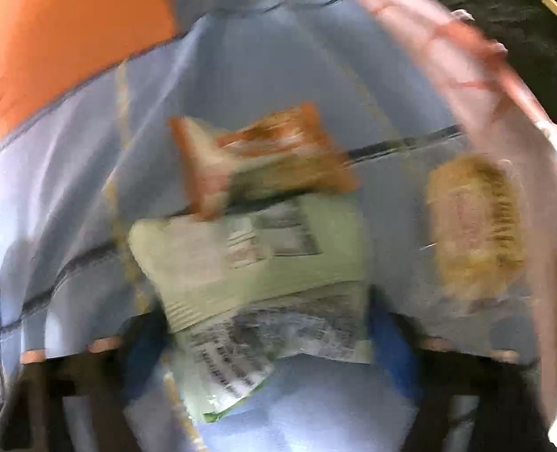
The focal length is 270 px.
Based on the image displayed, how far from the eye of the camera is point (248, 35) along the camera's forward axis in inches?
7.32

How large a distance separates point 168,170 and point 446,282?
0.574 feet

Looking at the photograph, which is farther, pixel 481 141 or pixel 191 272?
pixel 481 141

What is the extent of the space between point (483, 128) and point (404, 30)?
4.89 inches

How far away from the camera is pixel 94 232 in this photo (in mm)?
139

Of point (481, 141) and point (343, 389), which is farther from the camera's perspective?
point (481, 141)

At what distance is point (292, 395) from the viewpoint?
11.7cm

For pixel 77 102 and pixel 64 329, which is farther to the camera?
pixel 77 102

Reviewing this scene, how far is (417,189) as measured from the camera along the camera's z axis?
15.0 centimetres

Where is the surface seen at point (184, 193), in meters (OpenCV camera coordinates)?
(-0.052, -0.018, 0.145)

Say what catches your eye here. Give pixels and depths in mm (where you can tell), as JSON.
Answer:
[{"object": "orange packet", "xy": [265, 162]}, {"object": "round yellow snack", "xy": [475, 220]}, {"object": "orange box", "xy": [38, 33]}, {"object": "pale green snack packet", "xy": [257, 261], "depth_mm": 125}, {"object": "pink sheet", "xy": [514, 91]}]

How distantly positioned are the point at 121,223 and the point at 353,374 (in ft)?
0.496

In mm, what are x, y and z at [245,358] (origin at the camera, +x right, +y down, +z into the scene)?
(-14, 59, 111)

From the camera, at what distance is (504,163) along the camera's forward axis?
0.463 ft

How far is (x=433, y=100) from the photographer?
0.563ft

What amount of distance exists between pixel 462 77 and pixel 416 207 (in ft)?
0.433

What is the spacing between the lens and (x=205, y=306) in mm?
117

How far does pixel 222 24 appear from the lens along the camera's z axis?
0.191m
